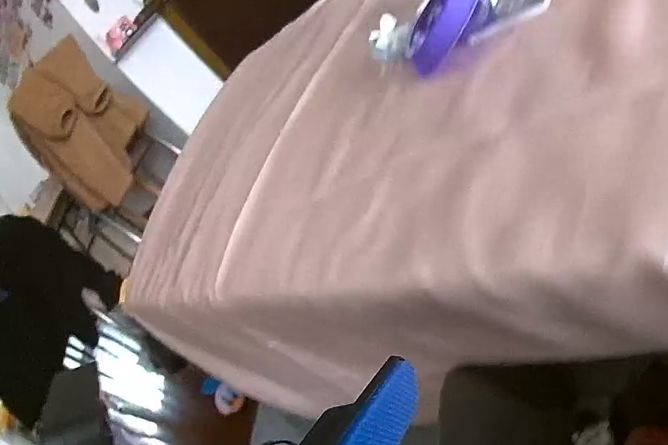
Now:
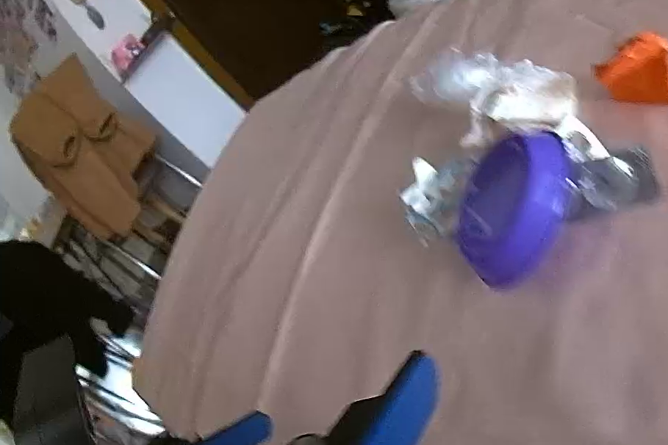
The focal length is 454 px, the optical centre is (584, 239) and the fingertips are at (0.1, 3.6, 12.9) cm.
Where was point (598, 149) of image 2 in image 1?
out of view
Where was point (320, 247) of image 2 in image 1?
[304, 106]
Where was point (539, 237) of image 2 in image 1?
[457, 33]
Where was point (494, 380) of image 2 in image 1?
[419, 129]
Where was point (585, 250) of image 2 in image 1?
[494, 43]
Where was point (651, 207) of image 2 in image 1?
[542, 13]
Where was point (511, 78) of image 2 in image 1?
out of view
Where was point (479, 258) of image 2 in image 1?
[416, 57]
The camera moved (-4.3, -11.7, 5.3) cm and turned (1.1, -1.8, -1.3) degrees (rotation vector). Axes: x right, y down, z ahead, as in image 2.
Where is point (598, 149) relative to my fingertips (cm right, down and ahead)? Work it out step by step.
In image 1: out of view, so can't triangulate
Estimated depth ~ 18.6 cm
Right of the camera = (x - centre x) * depth / focal length = (598 - 584) * 18.6 / 454 = 0.6 cm
Down from the camera = (y - centre y) * depth / focal length = (149 - 239) * 18.6 / 454 = -3.7 cm
From the fingertips = (right, down, depth) - fingertips = (0.6, -3.7, 18.6) - (0.1, 3.6, 12.9) = (0.5, -7.3, 5.7) cm
Would the fingertips close on that exact spot? no
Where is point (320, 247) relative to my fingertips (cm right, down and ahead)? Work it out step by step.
In image 1: (304, 106)
Lens distortion: too large to triangulate
Estimated depth ~ 27.8 cm
Right of the camera ~ -18.4 cm
Down from the camera ~ 0.5 cm
From the fingertips = (right, down, depth) - fingertips = (-18.4, 0.5, 27.8) - (0.1, 3.6, 12.9) = (-18.5, -3.1, 14.9) cm
Would the fingertips close on that exact spot? no
